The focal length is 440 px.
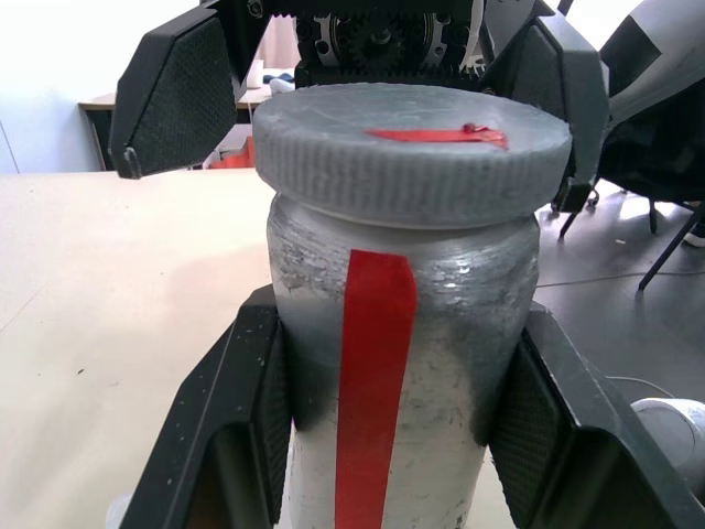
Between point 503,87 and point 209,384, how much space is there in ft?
0.32

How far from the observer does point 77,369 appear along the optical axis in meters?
0.28

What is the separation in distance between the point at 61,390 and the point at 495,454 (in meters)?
0.28

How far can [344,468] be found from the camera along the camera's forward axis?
75 millimetres

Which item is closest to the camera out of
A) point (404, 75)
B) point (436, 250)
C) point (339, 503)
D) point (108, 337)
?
point (436, 250)

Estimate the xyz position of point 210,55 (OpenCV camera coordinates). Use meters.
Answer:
(-0.032, -0.047, 0.097)

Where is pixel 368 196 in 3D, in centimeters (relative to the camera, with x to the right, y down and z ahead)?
(0.2, -0.8, 5.4)

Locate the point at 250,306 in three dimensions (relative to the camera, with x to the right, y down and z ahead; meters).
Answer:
(-0.018, 0.007, 0.077)

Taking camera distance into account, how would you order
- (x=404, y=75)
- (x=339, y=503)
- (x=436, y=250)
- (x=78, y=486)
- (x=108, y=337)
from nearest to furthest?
1. (x=436, y=250)
2. (x=339, y=503)
3. (x=404, y=75)
4. (x=78, y=486)
5. (x=108, y=337)

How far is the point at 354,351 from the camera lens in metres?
0.06

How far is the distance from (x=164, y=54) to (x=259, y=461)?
75 millimetres

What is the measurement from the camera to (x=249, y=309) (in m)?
0.08

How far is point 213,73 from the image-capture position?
0.327 ft

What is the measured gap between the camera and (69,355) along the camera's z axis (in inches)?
11.61

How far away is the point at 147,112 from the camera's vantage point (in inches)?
3.15

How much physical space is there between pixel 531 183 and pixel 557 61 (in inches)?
1.47

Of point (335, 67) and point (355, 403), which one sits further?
point (335, 67)

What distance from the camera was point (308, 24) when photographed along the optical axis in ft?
0.43

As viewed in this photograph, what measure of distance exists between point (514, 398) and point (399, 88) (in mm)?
58

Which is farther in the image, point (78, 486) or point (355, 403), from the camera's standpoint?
point (78, 486)

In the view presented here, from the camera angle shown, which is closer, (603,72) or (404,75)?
(603,72)

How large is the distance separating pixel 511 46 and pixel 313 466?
10.0 centimetres

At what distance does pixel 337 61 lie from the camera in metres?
0.14
